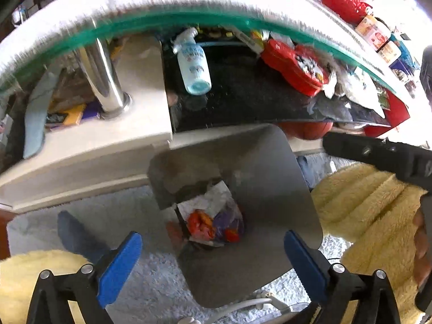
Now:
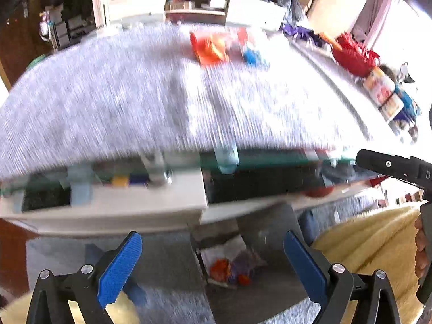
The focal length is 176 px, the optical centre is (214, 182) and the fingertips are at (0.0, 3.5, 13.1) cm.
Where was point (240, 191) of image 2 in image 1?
[215, 117]
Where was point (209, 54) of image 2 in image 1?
out of view
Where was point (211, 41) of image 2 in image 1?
out of view
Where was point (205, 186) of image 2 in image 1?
[170, 110]
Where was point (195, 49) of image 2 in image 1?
out of view
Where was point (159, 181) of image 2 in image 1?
[114, 111]
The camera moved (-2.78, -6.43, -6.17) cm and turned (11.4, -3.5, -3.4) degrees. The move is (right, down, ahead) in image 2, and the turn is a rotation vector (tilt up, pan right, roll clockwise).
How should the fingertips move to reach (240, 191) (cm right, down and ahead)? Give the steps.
Match in image 1: (215, 117)
Lens distortion: too large to triangulate
Depth ~ 32.4 cm
Right of the camera ~ 5.0 cm
Down from the camera ~ 1.7 cm
Offset = (right, down, depth) - fingertips = (5.0, 1.7, 32.4) - (0.0, 3.5, 13.1) = (5.0, -1.8, 19.3) cm
If I closed now, would that point be between the fingertips? no
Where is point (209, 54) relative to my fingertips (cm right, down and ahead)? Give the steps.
Match in image 1: out of view, so can't triangulate
Depth ~ 18.9 cm
Right of the camera ~ -0.7 cm
Down from the camera ~ -17.1 cm
Offset = (right, down, depth) - fingertips = (-0.7, -17.1, 18.9) - (0.0, 3.5, 13.1) = (-0.7, -20.6, 5.8) cm
If I closed now, would that point be between the fingertips? no
